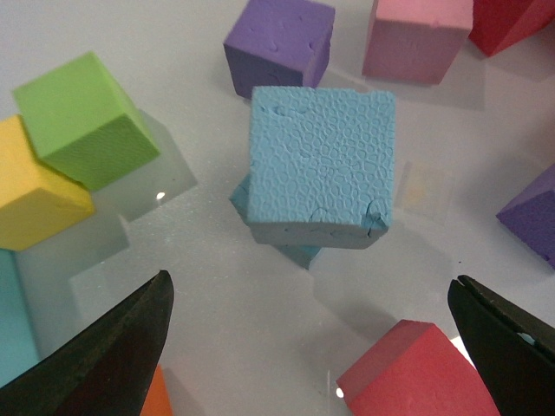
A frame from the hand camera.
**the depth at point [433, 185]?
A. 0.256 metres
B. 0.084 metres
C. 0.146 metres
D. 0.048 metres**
A.

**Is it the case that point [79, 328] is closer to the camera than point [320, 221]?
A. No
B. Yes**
A.

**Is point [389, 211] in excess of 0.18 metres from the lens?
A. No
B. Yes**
A.

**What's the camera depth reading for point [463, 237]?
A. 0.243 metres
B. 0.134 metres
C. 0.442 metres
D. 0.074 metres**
A.

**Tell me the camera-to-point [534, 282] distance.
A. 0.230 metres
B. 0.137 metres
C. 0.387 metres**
A.

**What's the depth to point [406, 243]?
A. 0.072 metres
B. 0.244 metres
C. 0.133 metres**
B.

